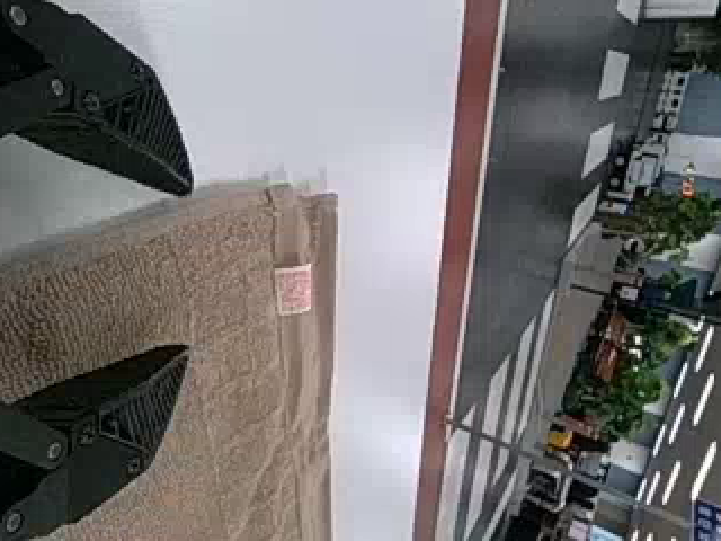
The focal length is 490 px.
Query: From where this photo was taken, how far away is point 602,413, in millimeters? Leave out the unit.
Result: 9545
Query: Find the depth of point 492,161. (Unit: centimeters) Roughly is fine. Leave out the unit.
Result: 313
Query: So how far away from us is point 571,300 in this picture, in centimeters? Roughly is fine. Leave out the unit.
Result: 742
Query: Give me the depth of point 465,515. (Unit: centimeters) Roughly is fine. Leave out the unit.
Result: 502
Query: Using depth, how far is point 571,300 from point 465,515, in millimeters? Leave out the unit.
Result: 3819
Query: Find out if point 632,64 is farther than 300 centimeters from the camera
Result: yes
